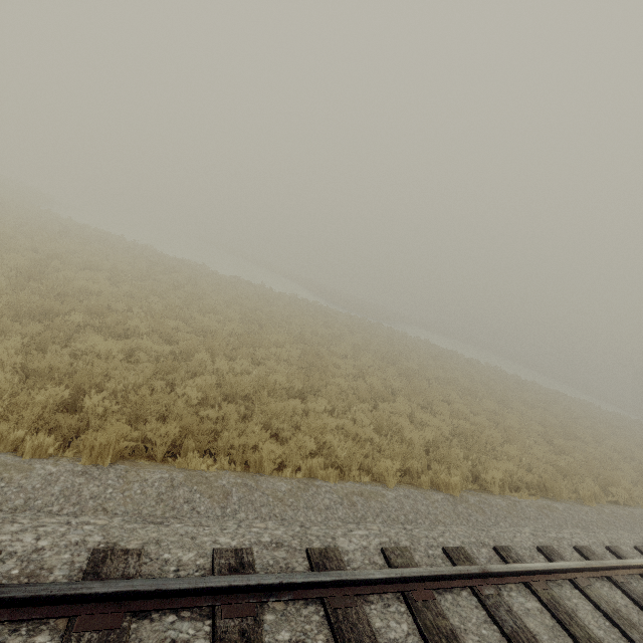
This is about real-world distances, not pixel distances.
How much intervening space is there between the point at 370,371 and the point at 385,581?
10181 millimetres

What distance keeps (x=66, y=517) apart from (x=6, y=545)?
20.3 inches

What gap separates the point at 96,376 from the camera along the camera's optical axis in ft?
19.8

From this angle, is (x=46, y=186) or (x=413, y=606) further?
(x=46, y=186)

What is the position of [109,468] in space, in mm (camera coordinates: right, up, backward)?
(-2703, -1872, -4090)

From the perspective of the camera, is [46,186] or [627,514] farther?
[46,186]

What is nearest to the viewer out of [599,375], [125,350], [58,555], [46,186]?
[58,555]

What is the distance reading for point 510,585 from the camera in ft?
14.5

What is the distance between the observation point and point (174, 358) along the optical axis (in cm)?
910

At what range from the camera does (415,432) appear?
27.9ft

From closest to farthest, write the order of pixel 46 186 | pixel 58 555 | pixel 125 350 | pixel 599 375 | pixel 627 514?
pixel 58 555, pixel 125 350, pixel 627 514, pixel 46 186, pixel 599 375

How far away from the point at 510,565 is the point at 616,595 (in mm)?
2274

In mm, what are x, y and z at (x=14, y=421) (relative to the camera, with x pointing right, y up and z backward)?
(-4341, -1414, -4547)

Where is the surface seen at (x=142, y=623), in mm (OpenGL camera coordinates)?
(-1441, -2427, -2584)

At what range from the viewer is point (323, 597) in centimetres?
325

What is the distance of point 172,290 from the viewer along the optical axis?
49.3ft

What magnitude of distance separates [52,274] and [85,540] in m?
11.1

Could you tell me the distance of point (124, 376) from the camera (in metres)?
6.64

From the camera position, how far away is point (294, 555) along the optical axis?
3.67 m

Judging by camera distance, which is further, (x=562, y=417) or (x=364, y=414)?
(x=562, y=417)

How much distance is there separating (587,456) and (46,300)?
20.7 m
